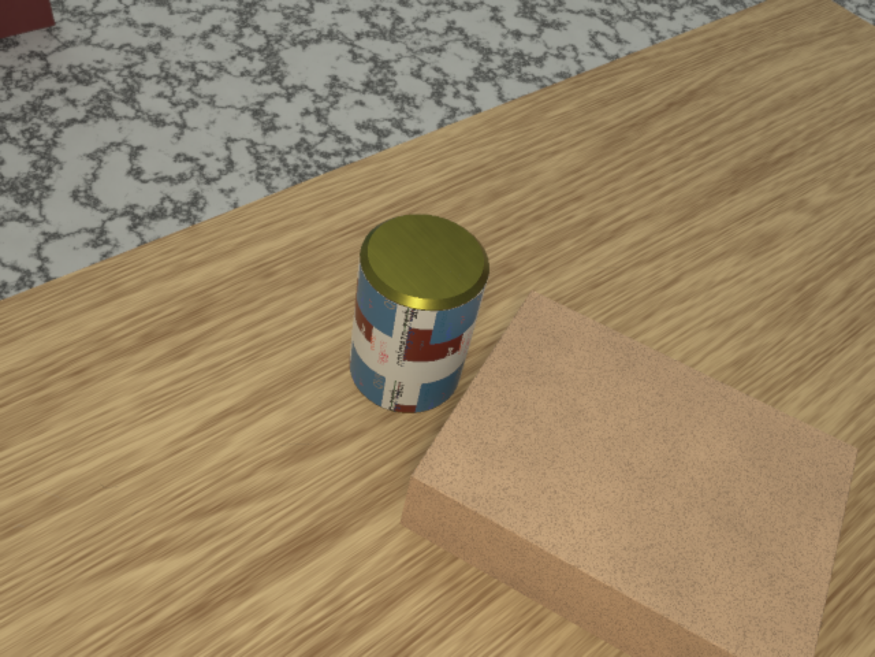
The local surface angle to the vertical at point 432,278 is 90°.
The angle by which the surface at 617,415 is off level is 0°.
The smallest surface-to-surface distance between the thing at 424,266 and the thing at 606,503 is 1.5 centimetres.
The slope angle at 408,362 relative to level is 90°.
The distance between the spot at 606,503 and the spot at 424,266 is 16.1 centimetres.
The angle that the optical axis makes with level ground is 50°.
